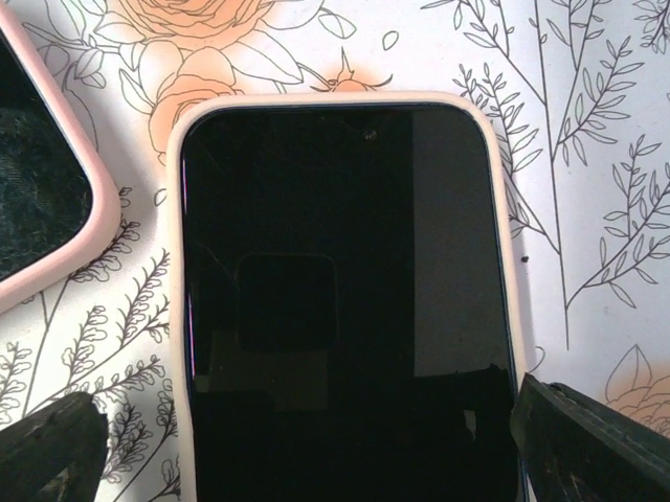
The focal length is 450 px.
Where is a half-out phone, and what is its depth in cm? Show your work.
Position in the image: (350, 365)
Opposite edges: (173, 302), (515, 296)
Span in the image = √((515 - 173)² + (302 - 296)²) = 342 px
Physical span ≈ 7.8 cm
Depth = focal length × physical span / span in the image = 450 × 7.8 / 342 = 10.3 cm
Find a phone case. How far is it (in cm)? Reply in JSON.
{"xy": [332, 98], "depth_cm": 10.4}
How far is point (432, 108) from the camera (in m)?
0.105
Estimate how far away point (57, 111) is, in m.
0.098
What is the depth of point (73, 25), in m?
0.113
